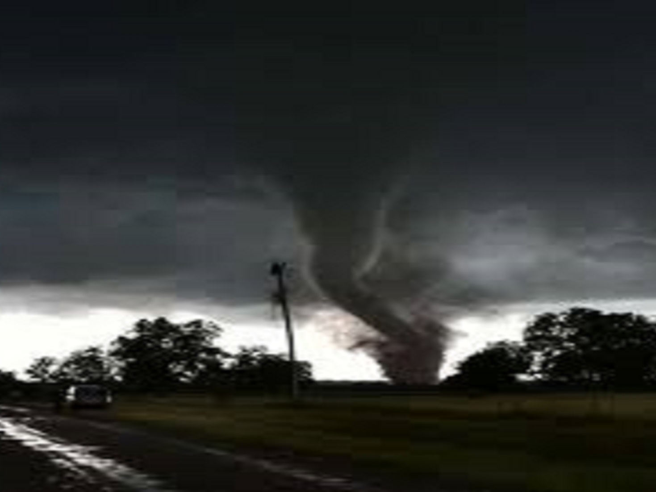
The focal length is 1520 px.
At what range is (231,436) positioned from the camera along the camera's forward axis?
148 ft

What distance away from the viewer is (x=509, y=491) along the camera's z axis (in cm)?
2208

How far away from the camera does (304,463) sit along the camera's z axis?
29480mm

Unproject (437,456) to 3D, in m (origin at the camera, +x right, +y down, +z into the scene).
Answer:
(2.29, 4.40, 31.54)

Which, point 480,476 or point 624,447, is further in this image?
point 624,447

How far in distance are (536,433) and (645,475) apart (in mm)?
16163

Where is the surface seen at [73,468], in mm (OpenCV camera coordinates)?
(-4766, 4153, 28412)

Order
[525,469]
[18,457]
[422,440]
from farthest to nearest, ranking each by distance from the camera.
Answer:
[422,440], [18,457], [525,469]

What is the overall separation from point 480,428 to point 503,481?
68.3 ft

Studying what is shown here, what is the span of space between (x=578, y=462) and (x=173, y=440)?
639 inches

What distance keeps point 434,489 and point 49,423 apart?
41095mm

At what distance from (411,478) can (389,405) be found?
53.0 metres

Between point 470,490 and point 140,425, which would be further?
point 140,425

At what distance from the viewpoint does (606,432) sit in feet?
130

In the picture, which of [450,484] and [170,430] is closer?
[450,484]

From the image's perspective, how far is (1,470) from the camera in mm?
28215

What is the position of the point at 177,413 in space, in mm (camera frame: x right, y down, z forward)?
(-7657, 8534, 77264)

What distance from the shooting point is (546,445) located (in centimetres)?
3504

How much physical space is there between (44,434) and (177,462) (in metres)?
19.0

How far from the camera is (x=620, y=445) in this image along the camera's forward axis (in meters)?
33.9

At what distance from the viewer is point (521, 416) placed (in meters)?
55.9

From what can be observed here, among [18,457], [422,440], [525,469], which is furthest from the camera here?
[422,440]

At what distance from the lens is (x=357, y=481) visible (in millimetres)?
23793
